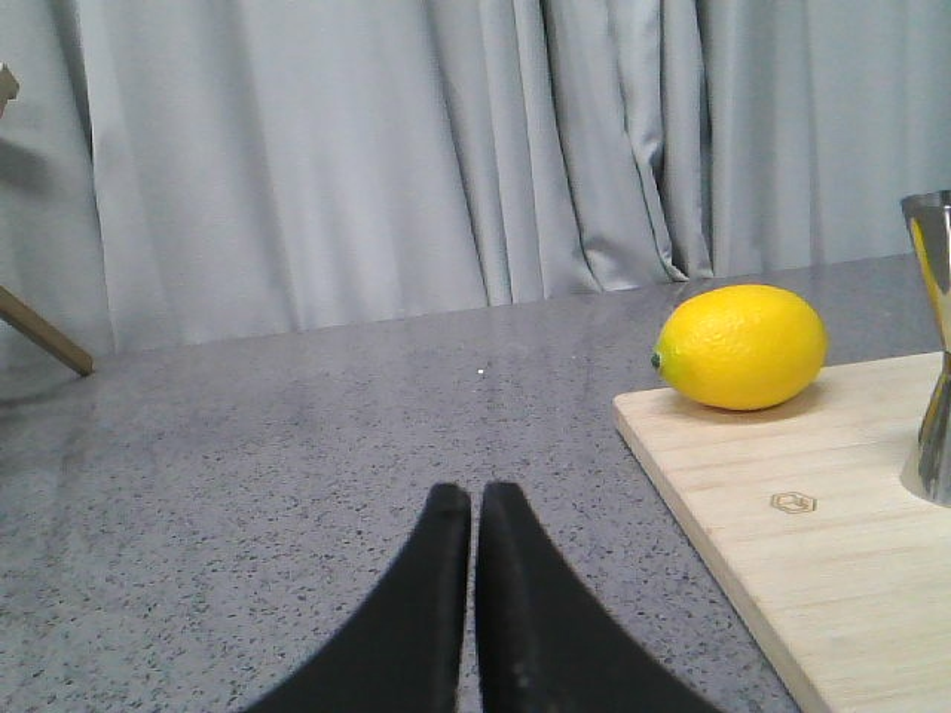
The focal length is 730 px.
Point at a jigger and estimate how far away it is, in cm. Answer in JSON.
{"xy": [926, 476], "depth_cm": 28.6}
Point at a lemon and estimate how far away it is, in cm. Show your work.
Location: (740, 348)
Endpoints: (663, 328), (822, 363)
Span in pixels = sqrt((822 - 663)^2 + (363 - 328)^2) = 163 px
Real span: about 7.9 cm
Distance = focal length * real span / span in pixels = 730 * 7.9 / 163 = 35.4 cm
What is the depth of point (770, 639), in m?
0.233
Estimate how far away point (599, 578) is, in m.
0.291
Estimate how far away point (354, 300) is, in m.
0.747
